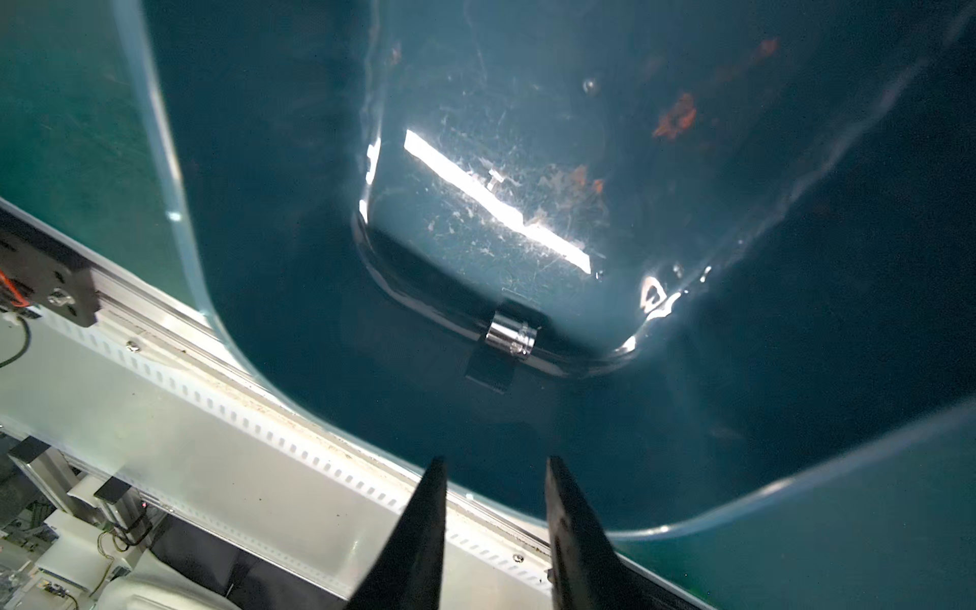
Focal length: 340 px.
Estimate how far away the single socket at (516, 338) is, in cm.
14.9
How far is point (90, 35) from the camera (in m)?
0.13
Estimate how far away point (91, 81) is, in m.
0.14
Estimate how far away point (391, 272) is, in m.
0.16
